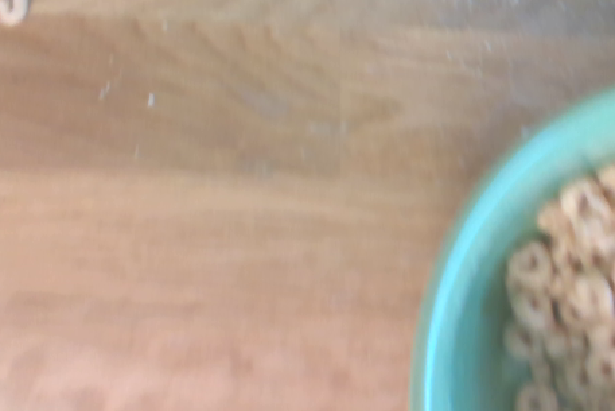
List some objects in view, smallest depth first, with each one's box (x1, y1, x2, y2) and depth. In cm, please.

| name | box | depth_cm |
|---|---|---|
| cereal ring | [568, 272, 615, 321] | 23.8 |
| cereal ring | [560, 178, 611, 226] | 24.2 |
| cereal ring | [510, 291, 554, 334] | 24.3 |
| cereal ring | [537, 202, 572, 239] | 24.3 |
| cereal ring | [503, 321, 542, 362] | 24.5 |
| cereal ring | [507, 241, 553, 291] | 24.5 |

